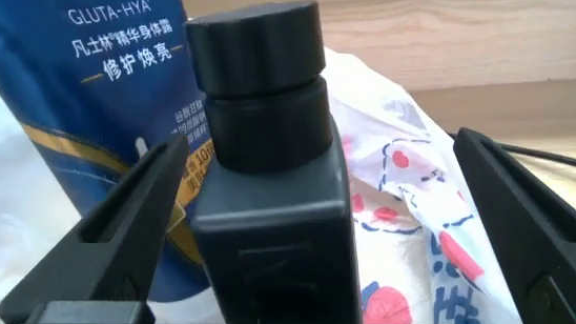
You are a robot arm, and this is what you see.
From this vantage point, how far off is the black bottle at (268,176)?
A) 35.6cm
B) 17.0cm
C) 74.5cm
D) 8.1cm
D)
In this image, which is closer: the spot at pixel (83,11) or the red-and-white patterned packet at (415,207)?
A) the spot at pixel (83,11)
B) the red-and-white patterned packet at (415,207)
A)
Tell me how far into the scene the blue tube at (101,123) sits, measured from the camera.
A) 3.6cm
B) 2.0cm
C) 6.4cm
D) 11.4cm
D)
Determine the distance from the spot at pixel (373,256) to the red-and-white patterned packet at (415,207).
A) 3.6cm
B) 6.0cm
A)
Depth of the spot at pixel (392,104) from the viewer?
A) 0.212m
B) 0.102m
A)
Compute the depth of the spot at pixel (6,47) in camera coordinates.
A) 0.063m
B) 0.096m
B)
